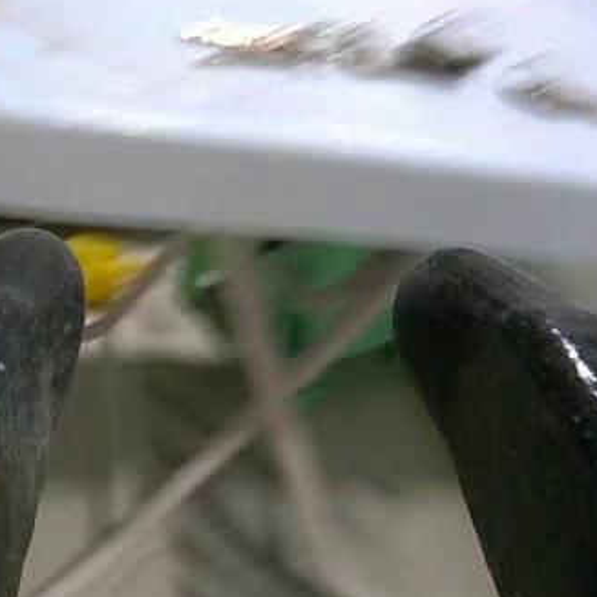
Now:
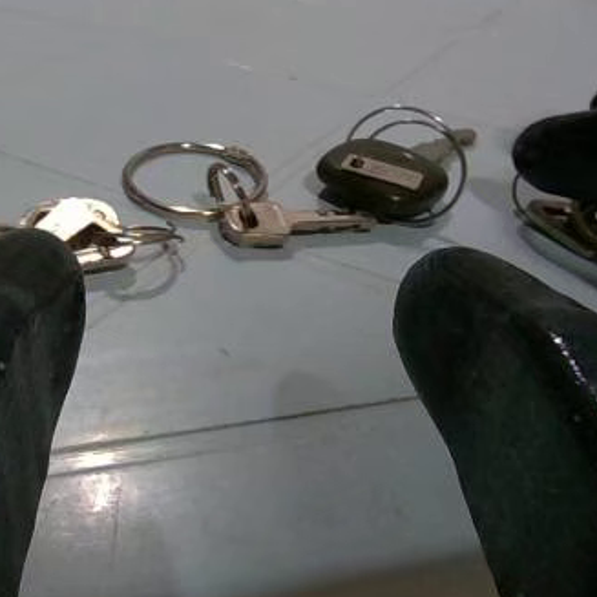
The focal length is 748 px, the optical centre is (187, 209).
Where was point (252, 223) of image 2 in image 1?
[364, 67]
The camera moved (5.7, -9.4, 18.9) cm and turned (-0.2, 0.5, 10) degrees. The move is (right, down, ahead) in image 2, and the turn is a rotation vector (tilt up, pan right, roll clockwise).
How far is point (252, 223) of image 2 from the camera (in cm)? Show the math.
Match in image 1: (364, 67)
Lens distortion: small
Corrected for the turn = (364, 67) rotated by (0.2, -0.5, -10) degrees = (330, 37)
Disparity in y = 37 - 223 = -186 px
Pixels from centre = 37 - 209 = -172 px
Depth = (focal length * move down - pixels from centre * move ahead) / disparity = (748 * (-9.4) - (-172) * 18.9) / (-186) = (-7031.2 - (-3250.8)) / (-186) = -3780.4 / (-186) = 20.3 cm
